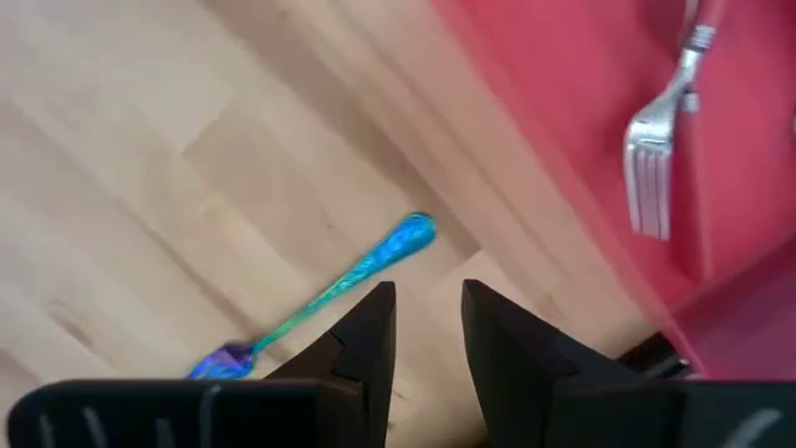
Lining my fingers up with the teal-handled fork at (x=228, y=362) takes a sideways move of 11.4 centimetres left.
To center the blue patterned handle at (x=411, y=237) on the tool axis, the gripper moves 0.1 centimetres left and 3.1 centimetres down.
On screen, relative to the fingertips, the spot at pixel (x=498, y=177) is higher.
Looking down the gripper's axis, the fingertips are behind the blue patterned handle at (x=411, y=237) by 11.7 centimetres.
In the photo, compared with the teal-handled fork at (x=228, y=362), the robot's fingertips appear higher.
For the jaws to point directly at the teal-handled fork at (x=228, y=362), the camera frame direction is down.
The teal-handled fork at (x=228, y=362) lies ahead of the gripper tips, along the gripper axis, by 10.9 centimetres.
